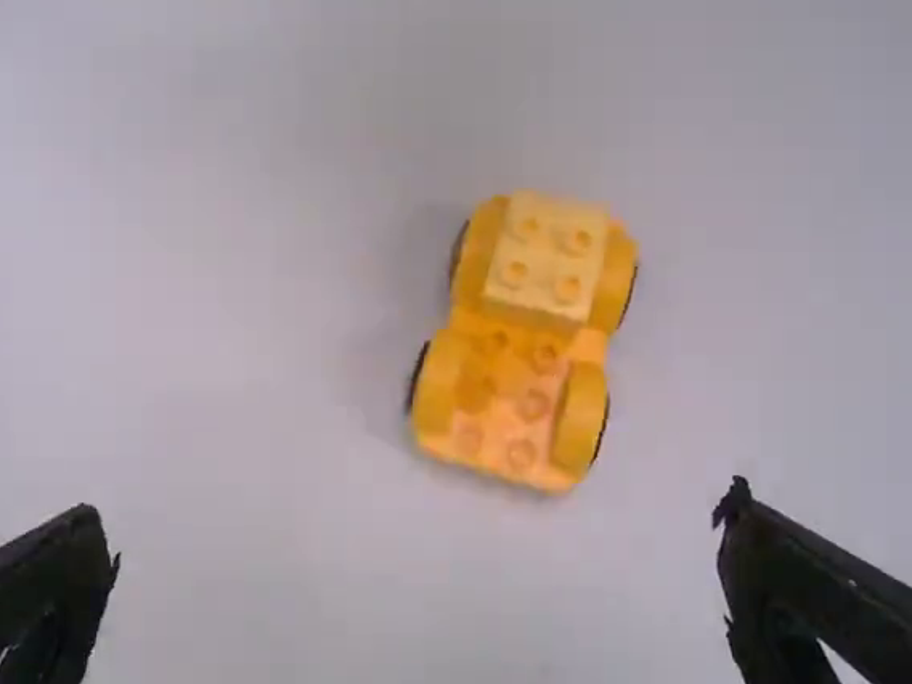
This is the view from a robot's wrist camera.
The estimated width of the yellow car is 51mm.
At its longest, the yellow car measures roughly 88mm.
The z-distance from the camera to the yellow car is 196mm.
